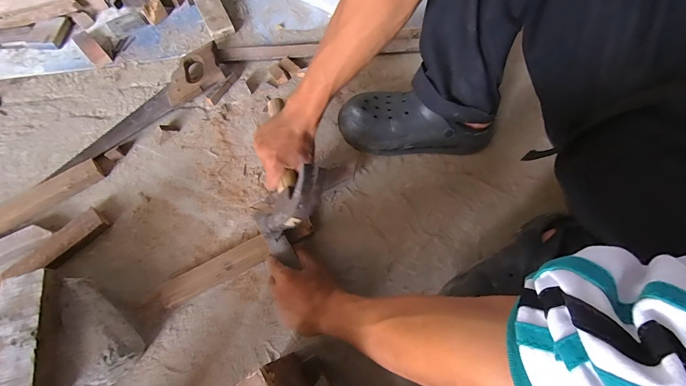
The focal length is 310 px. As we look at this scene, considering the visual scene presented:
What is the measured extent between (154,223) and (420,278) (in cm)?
44.5

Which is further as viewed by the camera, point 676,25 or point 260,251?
point 260,251

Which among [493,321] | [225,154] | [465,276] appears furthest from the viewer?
[225,154]

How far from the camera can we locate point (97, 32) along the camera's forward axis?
67.2 cm

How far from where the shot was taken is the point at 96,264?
49.7 centimetres

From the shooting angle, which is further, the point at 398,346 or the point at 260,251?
the point at 260,251

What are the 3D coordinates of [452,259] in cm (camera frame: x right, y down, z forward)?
(17.6, 10.6, 50.6)

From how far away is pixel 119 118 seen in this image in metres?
0.60

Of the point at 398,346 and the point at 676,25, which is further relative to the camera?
the point at 676,25

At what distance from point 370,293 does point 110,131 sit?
0.55 m

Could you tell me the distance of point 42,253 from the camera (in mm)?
477

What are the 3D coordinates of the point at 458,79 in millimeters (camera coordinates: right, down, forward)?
(175, -171, 474)

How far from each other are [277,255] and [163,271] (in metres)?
0.19

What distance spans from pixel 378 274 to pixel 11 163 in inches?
26.43

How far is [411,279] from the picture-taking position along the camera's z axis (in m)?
0.49

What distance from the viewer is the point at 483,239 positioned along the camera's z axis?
520 millimetres

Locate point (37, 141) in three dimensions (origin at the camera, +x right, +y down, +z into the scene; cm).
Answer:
(-56.1, -9.4, 57.9)

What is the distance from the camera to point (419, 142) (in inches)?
21.04

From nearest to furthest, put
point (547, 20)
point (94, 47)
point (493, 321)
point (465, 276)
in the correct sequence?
1. point (493, 321)
2. point (547, 20)
3. point (465, 276)
4. point (94, 47)

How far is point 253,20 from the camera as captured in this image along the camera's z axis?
0.70 meters

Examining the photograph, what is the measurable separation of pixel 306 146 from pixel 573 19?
13.47 inches

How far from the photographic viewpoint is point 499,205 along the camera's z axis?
1.776 feet

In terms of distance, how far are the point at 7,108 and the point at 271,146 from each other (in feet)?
1.95
